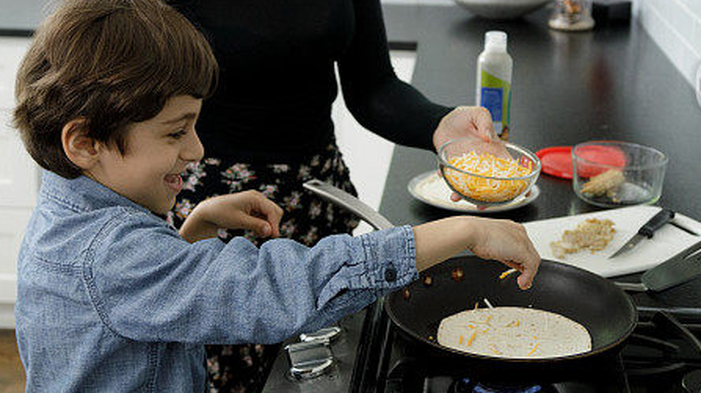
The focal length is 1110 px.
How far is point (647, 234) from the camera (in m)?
1.645
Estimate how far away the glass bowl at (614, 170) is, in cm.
179.6
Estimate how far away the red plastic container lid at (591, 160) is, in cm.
196.9
